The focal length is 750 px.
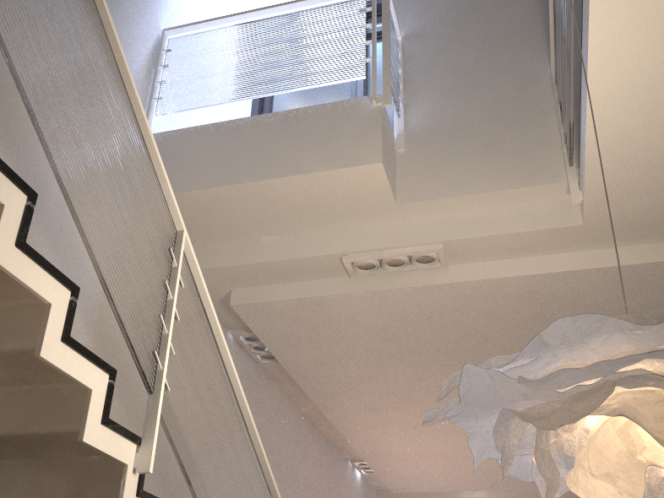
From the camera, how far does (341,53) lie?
15.6ft

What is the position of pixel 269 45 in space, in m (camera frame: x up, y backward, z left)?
(1.35, -4.96, 0.42)

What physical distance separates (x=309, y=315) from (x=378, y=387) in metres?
1.54

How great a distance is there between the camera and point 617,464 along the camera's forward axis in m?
1.82

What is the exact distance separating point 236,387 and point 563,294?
2.47 m

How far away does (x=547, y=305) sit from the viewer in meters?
5.08

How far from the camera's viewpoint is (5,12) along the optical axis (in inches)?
83.3

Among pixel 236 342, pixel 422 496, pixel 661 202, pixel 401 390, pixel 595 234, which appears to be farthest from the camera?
pixel 422 496

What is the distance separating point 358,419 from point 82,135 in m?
5.41

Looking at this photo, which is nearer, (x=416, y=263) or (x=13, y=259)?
(x=13, y=259)

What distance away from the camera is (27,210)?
2170mm

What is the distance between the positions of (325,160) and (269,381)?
2.89m

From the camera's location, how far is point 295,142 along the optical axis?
455 cm

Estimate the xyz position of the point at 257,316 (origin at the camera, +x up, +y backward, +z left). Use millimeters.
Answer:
(-490, -5357, 539)

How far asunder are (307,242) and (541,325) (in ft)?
5.89

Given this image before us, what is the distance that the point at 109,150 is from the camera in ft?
8.48

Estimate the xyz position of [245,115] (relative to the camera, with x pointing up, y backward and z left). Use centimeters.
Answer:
(118, -662, 77)

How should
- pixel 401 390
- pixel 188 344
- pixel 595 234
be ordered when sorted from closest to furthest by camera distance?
pixel 188 344
pixel 595 234
pixel 401 390

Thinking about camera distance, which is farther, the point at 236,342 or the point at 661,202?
the point at 236,342

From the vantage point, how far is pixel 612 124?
3.68 m

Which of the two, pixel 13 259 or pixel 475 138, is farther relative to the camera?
pixel 475 138

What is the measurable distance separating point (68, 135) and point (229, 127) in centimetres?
245

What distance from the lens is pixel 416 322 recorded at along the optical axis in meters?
5.37
